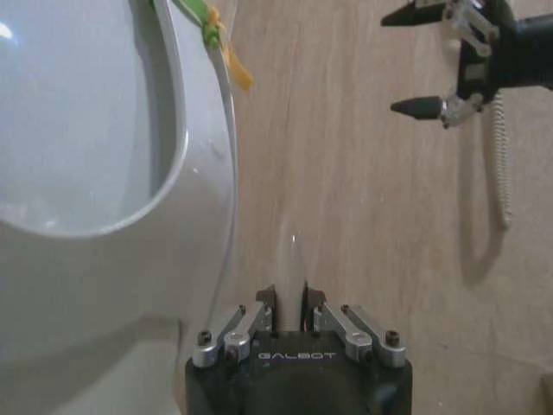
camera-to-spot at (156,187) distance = 338mm
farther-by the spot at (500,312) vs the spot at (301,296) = 270mm
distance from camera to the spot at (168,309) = 295mm
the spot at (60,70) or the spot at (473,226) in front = the spot at (60,70)
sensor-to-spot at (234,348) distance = 119mm
